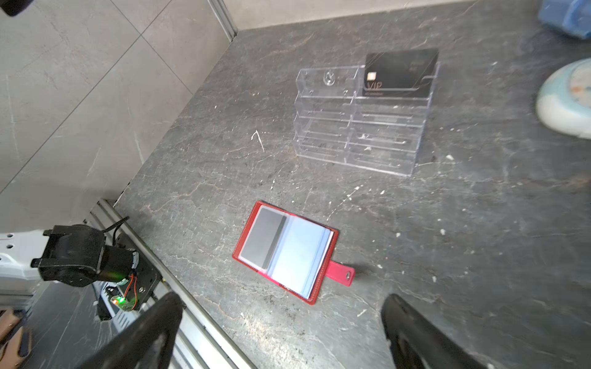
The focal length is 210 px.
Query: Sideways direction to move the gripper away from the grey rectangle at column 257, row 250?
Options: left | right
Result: right
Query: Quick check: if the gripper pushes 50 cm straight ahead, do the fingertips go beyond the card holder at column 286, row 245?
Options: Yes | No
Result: Yes
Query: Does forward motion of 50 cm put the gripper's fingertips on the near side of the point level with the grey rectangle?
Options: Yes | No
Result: No
